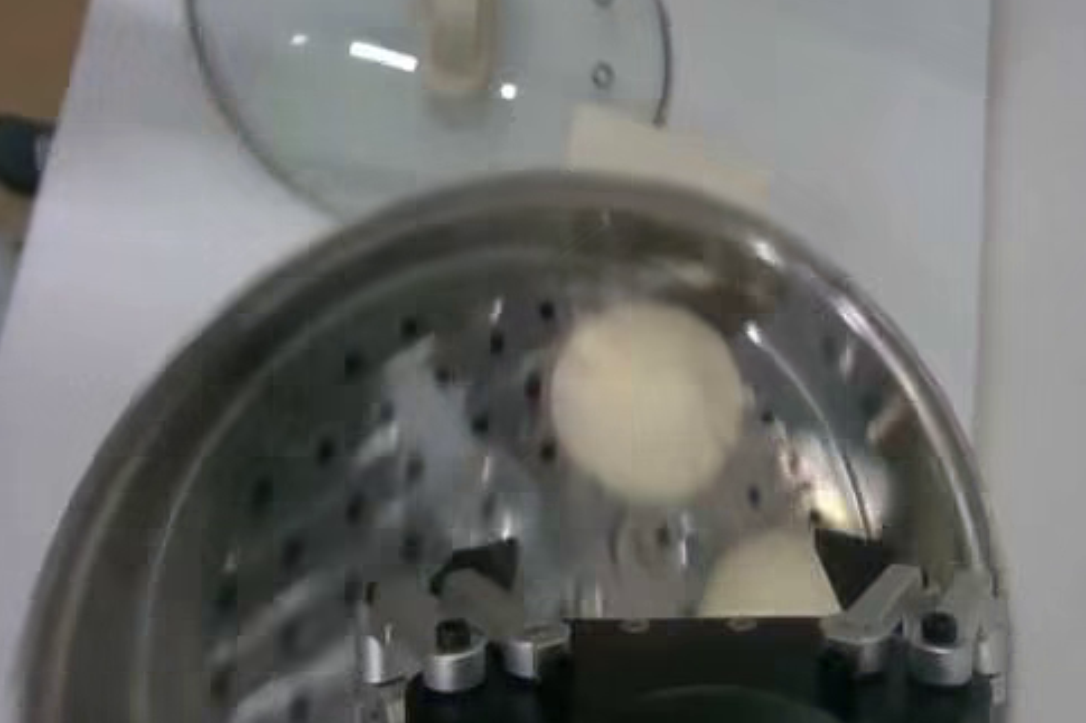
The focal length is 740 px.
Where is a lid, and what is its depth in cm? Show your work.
Position in the image: (404, 70)
Edges: (211, 86), (668, 86)
Apparent span = 668 - 211 = 457 px
True span ≈ 26.7 cm
Depth = focal length · true span / apparent span = 740 · 26.7 / 457 = 43.2 cm
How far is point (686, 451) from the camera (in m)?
0.267
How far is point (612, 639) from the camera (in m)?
0.159
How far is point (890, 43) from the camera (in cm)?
54.1
